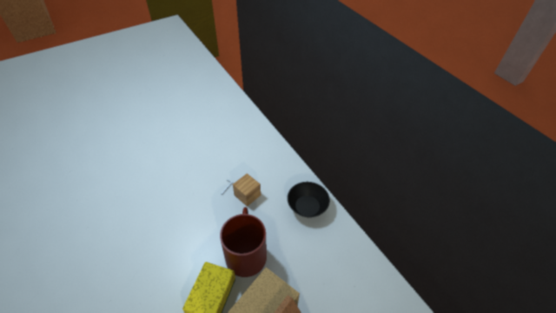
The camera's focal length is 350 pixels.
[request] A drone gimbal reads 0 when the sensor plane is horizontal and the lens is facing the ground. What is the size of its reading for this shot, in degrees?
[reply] 41°
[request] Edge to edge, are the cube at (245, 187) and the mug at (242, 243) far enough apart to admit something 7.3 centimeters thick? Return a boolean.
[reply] False
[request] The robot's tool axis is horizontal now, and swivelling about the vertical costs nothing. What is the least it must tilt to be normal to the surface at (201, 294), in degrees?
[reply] 90°
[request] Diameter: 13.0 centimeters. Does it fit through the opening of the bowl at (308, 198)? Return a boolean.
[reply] False
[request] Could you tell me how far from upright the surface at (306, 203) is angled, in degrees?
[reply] 90°
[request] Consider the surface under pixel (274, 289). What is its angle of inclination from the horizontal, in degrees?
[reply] 0°
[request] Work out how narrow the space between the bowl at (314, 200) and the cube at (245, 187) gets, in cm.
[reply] 6.5 centimeters
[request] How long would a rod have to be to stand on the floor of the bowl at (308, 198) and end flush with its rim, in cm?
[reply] 2.9 centimeters
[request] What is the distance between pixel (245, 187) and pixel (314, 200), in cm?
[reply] 16.7 centimeters
